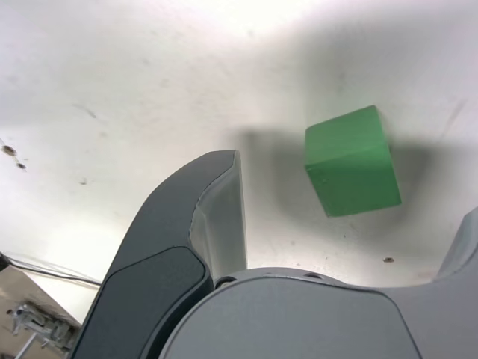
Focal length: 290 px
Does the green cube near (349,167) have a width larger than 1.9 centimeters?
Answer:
Yes
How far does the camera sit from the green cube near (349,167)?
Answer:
About 14.1 centimeters.
